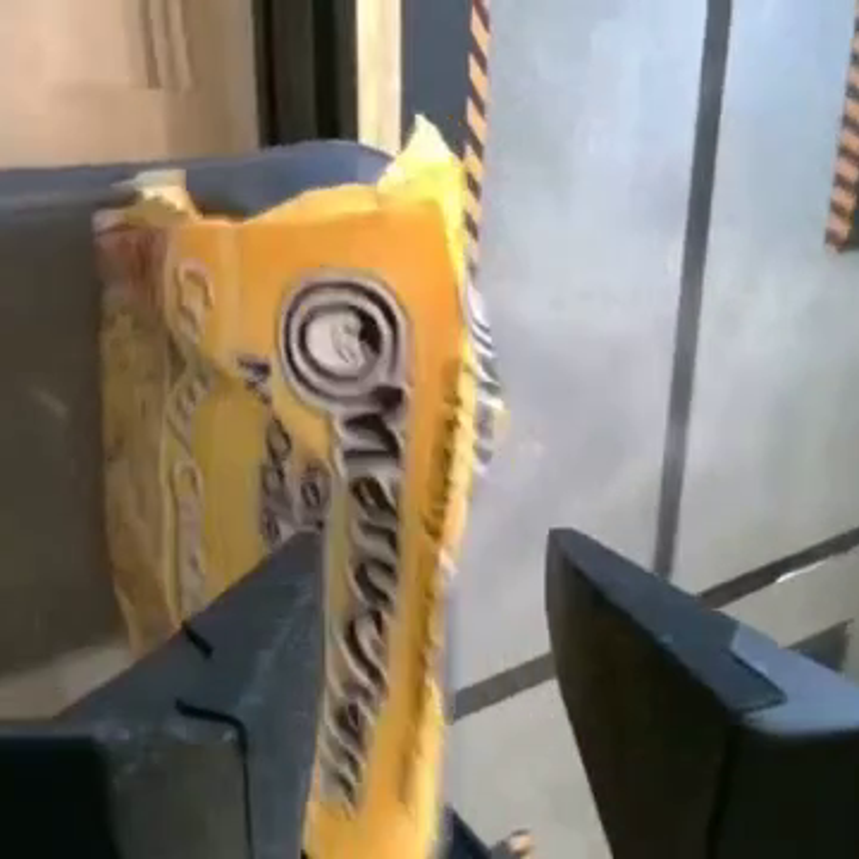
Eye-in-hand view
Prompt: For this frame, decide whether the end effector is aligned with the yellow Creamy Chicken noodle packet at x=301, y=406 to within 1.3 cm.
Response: No.

